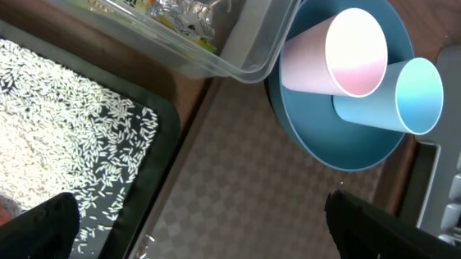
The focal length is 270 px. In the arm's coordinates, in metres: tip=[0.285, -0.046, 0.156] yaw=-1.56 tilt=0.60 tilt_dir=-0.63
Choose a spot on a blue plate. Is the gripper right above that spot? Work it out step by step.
Blue plate: at (349, 145)
Going straight down, the gripper lands at: (131, 149)
Error right in the picture: about 0.251 m
Error up in the picture: about -0.001 m
Picture right, in the arm's axes = (cos(yaw), sin(yaw)) = (cos(-1.56), sin(-1.56)) = (0.011, -1.000)
Picture up, in the arm's axes = (-sin(yaw), cos(yaw)) = (1.000, 0.011)
Move = error right * picture right + error up * picture up = 0.251 * (0.011, -1.000) + (-0.001) * (1.000, 0.011) = (0.002, -0.251) m
Target = tip + move = (0.285, -0.046) + (0.002, -0.251) = (0.287, -0.297) m
Length of the move = sqrt(0.002^2 + (-0.251)^2) = 0.251 m
Lined up (within 0.02 m)? 0.251 >= 0.02, so no
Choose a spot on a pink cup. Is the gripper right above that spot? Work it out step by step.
Pink cup: at (323, 61)
Going straight down, the gripper lands at: (131, 149)
Error right in the picture: about 0.148 m
Error up in the picture: about 0.081 m
Picture right, in the arm's axes = (cos(yaw), sin(yaw)) = (cos(-1.56), sin(-1.56)) = (0.011, -1.000)
Picture up, in the arm's axes = (-sin(yaw), cos(yaw)) = (1.000, 0.011)
Move = error right * picture right + error up * picture up = 0.148 * (0.011, -1.000) + 0.081 * (1.000, 0.011) = (0.083, -0.147) m
Target = tip + move = (0.285, -0.046) + (0.083, -0.147) = (0.368, -0.193) m
Length of the move = sqrt(0.083^2 + (-0.147)^2) = 0.169 m
Lined up (within 0.02 m)? 0.169 >= 0.02, so no
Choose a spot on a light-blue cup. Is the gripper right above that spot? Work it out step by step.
Light-blue cup: at (416, 89)
Going straight down, the gripper lands at: (131, 149)
Error right in the picture: about 0.288 m
Error up in the picture: about 0.063 m
Picture right, in the arm's axes = (cos(yaw), sin(yaw)) = (cos(-1.56), sin(-1.56)) = (0.011, -1.000)
Picture up, in the arm's axes = (-sin(yaw), cos(yaw)) = (1.000, 0.011)
Move = error right * picture right + error up * picture up = 0.288 * (0.011, -1.000) + 0.063 * (1.000, 0.011) = (0.066, -0.287) m
Target = tip + move = (0.285, -0.046) + (0.066, -0.287) = (0.351, -0.333) m
Length of the move = sqrt(0.066^2 + (-0.287)^2) = 0.294 m
Lined up (within 0.02 m)? 0.294 >= 0.02, so no
